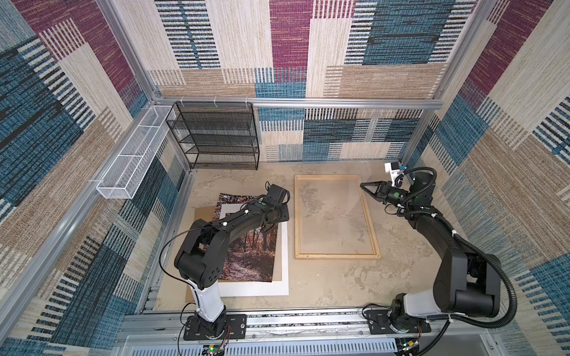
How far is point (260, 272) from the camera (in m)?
0.858
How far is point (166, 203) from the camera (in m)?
1.063
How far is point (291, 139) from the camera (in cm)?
117.0
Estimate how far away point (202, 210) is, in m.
1.044
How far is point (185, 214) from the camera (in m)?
1.041
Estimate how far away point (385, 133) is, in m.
1.147
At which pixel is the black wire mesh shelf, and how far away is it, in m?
(213, 135), 1.127 m
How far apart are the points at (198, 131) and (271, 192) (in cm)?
60.6
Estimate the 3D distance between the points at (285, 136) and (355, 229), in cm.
56.4
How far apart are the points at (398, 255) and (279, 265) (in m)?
0.480
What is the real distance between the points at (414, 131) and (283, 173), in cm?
69.2
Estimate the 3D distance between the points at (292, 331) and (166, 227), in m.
0.717
